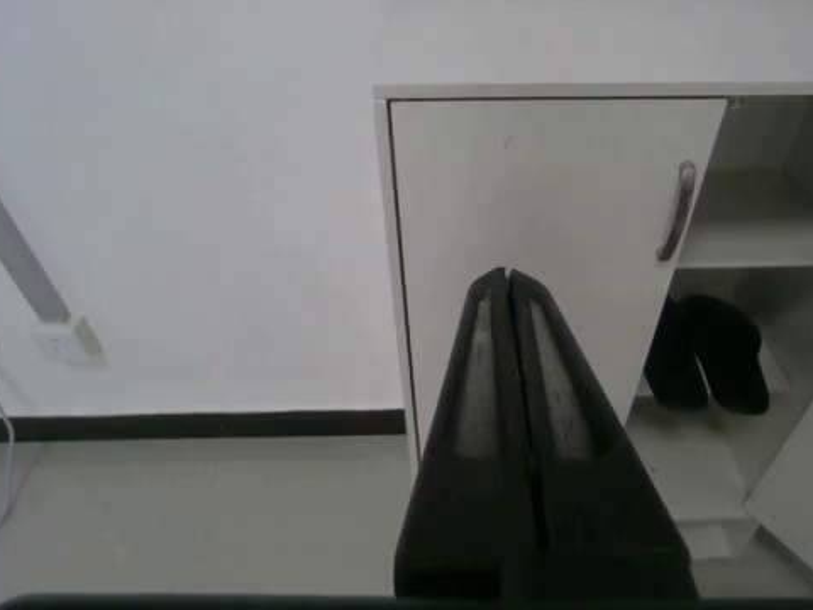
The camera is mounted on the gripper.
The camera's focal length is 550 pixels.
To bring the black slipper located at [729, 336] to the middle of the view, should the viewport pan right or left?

right

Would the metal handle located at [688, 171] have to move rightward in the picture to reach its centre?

no

